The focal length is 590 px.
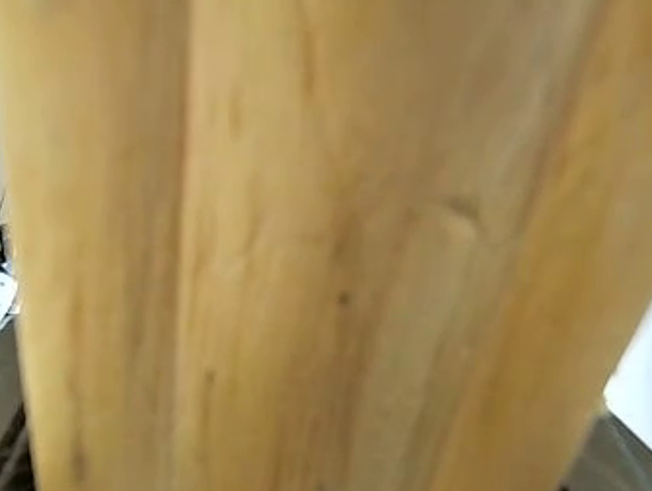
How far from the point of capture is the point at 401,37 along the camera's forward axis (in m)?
0.039

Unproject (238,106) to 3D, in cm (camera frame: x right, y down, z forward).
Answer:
(-0.6, -1.0, 4.1)

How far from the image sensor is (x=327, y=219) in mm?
45

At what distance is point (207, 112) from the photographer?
41 mm

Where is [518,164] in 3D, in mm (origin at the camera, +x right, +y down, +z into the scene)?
(14, -6, 44)

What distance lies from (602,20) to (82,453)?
5.5 centimetres

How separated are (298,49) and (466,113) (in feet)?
0.041

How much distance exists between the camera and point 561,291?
0.049 meters

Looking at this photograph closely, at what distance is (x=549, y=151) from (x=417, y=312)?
0.016 meters

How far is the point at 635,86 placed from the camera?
0.140ft

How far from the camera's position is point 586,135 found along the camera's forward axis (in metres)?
0.044

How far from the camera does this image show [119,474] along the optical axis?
0.055 m

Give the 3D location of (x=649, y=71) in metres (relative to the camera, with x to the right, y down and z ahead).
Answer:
(0.022, -0.012, 0.042)

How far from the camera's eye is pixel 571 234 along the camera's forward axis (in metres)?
0.047

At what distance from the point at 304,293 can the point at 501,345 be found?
1.8 centimetres

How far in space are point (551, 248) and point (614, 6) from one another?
1.8 centimetres

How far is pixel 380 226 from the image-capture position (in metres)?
0.045
